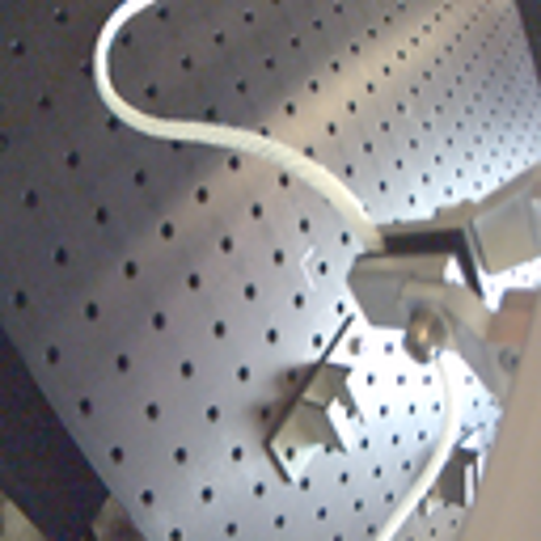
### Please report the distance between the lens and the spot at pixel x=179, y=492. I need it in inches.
9 inches.

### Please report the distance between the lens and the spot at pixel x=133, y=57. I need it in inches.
8 inches.

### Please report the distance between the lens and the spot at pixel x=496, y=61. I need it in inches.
17 inches.

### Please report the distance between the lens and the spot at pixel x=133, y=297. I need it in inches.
8 inches.

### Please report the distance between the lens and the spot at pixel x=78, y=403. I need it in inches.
8 inches.

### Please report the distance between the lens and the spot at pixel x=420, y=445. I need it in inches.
13 inches.

